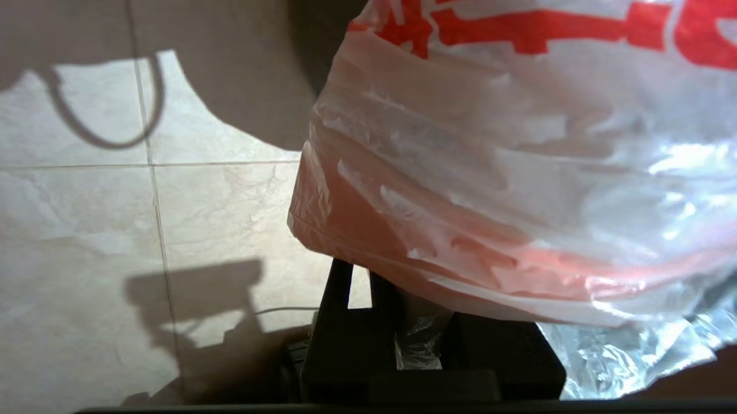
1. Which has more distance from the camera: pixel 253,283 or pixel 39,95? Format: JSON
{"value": "pixel 253,283"}
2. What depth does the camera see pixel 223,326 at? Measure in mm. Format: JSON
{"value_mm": 514}
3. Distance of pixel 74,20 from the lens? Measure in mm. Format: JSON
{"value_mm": 270}
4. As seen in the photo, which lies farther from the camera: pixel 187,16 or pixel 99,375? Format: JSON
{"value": "pixel 99,375"}
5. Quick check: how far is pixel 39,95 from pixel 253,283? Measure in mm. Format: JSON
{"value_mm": 291}
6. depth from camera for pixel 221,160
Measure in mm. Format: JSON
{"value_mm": 373}
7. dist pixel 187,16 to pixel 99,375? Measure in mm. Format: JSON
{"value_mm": 457}
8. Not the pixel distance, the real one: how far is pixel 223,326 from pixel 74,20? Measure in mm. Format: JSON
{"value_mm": 385}
